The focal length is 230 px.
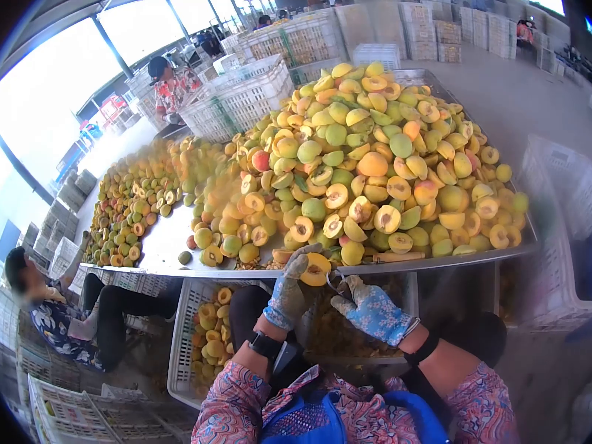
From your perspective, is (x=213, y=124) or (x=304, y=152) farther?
(x=213, y=124)

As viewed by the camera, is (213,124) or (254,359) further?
(213,124)

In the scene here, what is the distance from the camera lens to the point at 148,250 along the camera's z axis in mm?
850

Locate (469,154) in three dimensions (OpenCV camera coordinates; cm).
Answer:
(47.6, -19.4, 47.6)

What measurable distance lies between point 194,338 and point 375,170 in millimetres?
857

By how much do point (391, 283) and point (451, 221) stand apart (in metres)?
0.388

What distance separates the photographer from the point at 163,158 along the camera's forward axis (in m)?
1.108

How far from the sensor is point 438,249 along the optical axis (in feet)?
1.380

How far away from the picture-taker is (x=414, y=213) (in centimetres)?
45.1

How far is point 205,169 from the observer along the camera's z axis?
3.160ft

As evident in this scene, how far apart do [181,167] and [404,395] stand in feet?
3.873

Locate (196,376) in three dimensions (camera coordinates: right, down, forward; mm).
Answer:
(-419, 624, 707)

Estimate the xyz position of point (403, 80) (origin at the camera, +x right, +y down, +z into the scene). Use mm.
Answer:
(561, -764, 946)

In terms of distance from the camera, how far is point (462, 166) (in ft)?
1.445

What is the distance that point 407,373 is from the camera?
1.168 ft

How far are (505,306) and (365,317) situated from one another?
536mm

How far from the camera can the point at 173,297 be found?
1.132 m

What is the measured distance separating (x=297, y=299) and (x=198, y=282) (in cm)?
68.2

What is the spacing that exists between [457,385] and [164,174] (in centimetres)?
138.4

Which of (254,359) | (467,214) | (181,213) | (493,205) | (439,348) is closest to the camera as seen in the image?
(439,348)

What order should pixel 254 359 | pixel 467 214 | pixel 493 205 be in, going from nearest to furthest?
1. pixel 254 359
2. pixel 493 205
3. pixel 467 214

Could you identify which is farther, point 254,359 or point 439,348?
point 254,359

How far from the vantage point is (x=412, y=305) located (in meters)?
0.540
